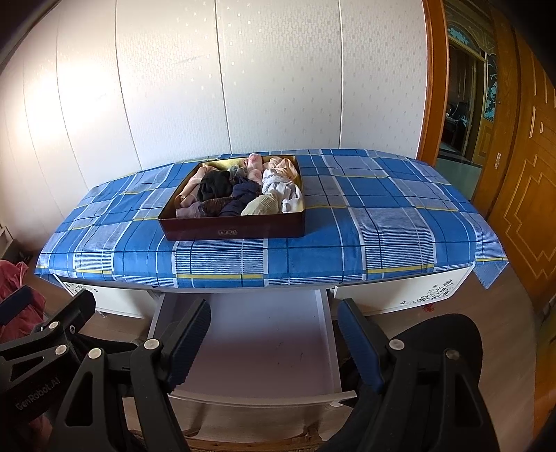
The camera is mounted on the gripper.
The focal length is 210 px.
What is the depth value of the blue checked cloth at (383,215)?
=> 40.8 centimetres
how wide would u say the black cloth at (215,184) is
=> 6.8 centimetres
